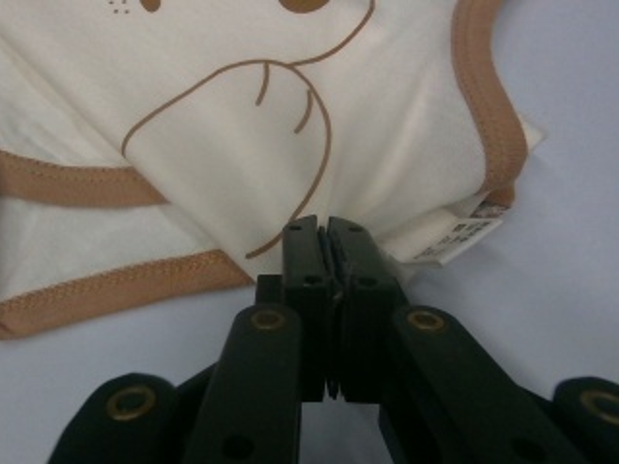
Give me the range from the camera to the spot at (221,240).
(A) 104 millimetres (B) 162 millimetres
A

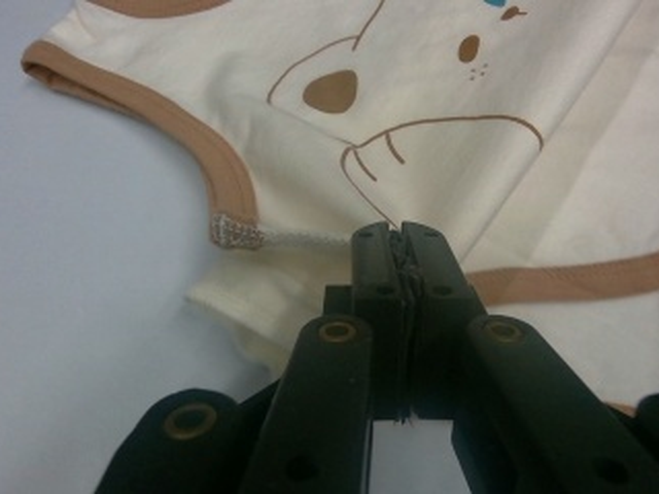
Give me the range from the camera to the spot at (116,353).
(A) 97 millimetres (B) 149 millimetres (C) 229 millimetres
B

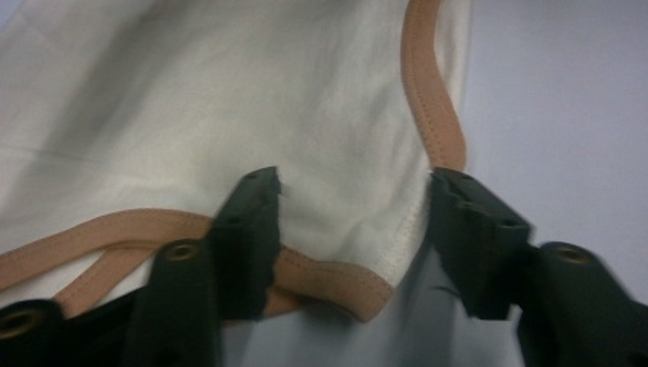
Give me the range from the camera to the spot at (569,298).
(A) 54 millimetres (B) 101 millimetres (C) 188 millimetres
A

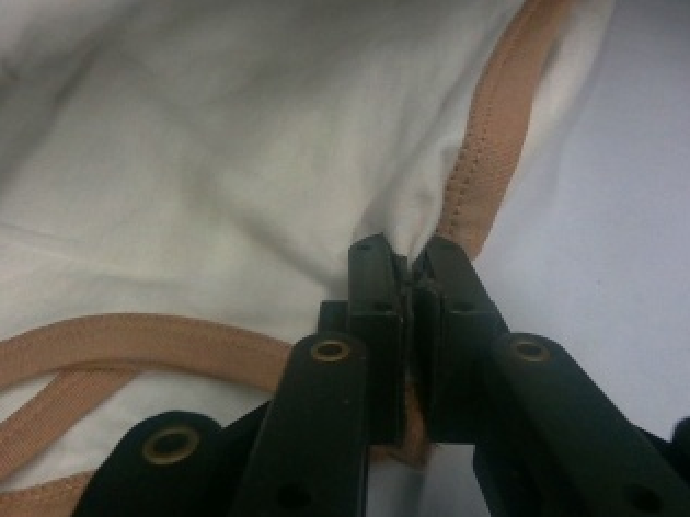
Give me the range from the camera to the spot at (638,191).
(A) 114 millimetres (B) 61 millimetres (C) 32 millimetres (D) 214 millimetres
A

